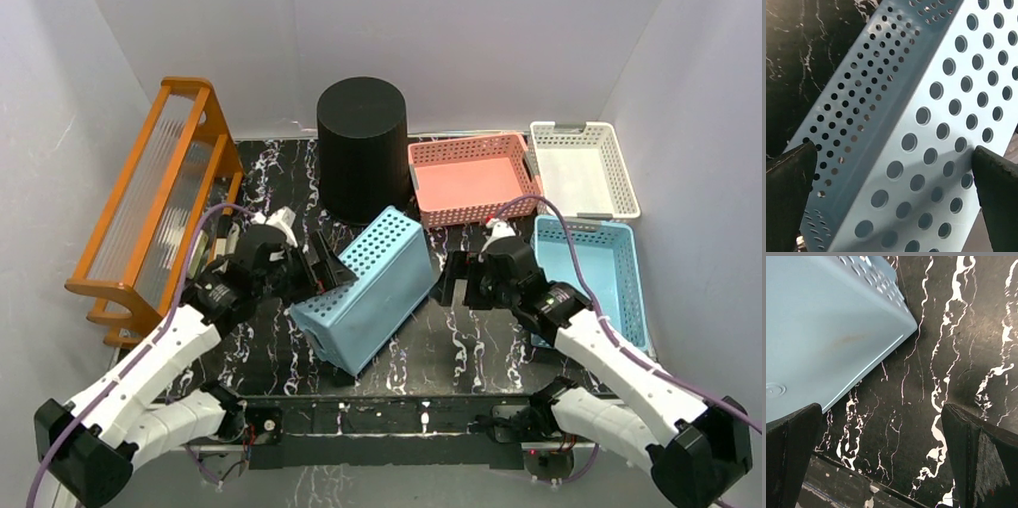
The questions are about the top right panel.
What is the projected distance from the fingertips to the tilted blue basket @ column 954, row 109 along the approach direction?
13 mm
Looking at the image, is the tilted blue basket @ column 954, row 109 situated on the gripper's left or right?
right
